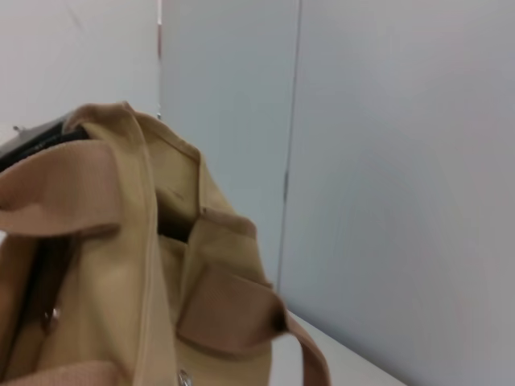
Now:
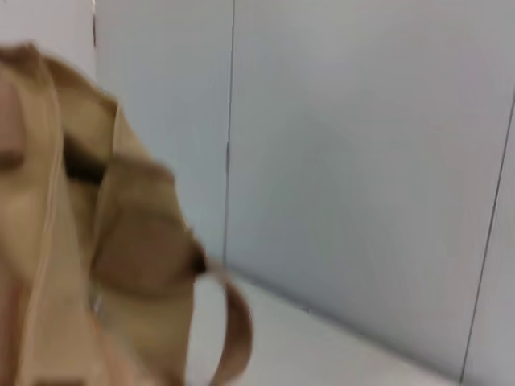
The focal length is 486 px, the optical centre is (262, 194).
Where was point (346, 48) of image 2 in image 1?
[412, 80]
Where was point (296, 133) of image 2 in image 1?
[356, 161]
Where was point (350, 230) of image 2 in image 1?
[409, 263]
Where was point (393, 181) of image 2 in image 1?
[457, 217]
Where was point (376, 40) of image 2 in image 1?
[445, 74]
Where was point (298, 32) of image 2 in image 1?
[363, 62]
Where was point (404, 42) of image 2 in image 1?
[475, 77]
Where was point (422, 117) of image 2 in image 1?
[492, 154]
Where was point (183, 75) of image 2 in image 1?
[243, 98]
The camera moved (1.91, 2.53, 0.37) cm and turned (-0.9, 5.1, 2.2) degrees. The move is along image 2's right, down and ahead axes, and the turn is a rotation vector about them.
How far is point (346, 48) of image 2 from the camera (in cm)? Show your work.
In image 1: (412, 80)
Lens distortion: small
With the camera's turn undone = (412, 80) rotated by (0.9, -5.1, -2.2) degrees = (362, 70)
Disparity in y = 70 − 48 = 22 px
Pixels from centre = 70 − 194 = -124 px
Depth = (focal length × move down − pixels from centre × move ahead) / disparity = (486 × 2.53 − (-124) × 0.37) / 22 = (1229.58 − (-45.88)) / 22 = 1275.46 / 22 = 58.0 cm
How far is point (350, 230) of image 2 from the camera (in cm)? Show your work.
In image 1: (409, 263)
Lens distortion: small
With the camera's turn undone = (409, 263) rotated by (0.9, -5.1, -2.2) degrees = (365, 249)
Disparity in y = 249 − 230 = 19 px
Pixels from centre = 249 − 194 = 55 px
Depth = (focal length × move down − pixels from centre × move ahead) / disparity = (486 × 2.53 − 55 × 0.37) / 19 = (1229.58 − 20.35) / 19 = 1209.23 / 19 = 63.6 cm
